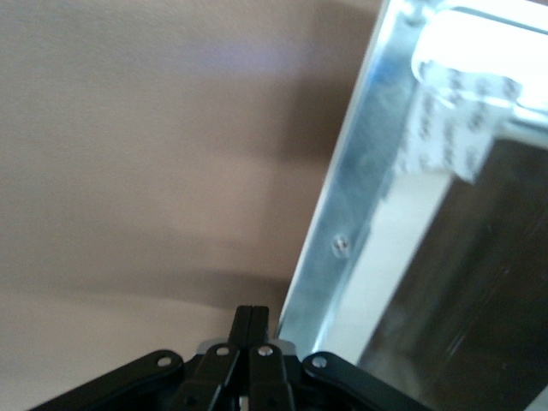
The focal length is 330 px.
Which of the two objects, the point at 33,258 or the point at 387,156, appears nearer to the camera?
the point at 387,156

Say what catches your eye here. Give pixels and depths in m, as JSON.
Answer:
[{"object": "white label", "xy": [449, 128], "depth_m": 0.116}, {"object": "bar handle", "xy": [480, 34], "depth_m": 0.098}]

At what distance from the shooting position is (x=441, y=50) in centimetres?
10.0

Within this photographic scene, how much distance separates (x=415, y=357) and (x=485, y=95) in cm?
14.8

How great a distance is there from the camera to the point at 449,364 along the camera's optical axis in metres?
0.191

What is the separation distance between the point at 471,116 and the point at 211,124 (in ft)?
0.320

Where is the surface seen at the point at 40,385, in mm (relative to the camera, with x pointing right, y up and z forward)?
(-150, -114, 207)

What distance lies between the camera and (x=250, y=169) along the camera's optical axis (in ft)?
0.474

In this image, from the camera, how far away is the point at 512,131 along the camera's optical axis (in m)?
0.125

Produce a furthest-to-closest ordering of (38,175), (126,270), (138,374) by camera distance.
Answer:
(126,270)
(38,175)
(138,374)

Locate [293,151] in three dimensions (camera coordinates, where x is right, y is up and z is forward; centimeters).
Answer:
(0.7, 2.3, 14.1)

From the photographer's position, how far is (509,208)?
14.7 centimetres

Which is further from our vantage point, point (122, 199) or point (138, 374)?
point (122, 199)

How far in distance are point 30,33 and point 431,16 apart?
0.139 meters

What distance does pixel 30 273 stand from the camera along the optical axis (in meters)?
0.169

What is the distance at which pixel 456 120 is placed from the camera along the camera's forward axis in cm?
11.4

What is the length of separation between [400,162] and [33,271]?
0.184m

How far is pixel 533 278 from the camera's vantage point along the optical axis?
16.5cm
